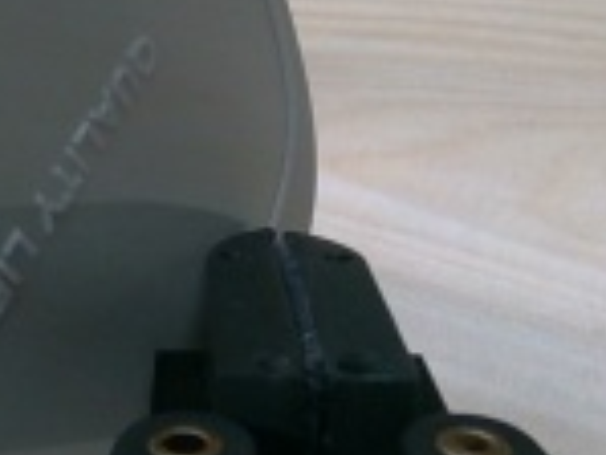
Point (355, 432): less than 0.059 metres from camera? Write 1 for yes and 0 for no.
0

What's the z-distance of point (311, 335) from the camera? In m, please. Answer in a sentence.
Seen from the camera, point (311, 335) lies at a depth of 0.087 metres.

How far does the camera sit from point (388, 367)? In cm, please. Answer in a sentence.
The camera is separated from point (388, 367) by 8.1 centimetres.

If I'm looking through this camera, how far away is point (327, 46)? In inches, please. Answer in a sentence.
From where the picture was taken, point (327, 46) is about 11.4 inches away.

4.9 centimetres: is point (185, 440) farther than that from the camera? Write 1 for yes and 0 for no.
1

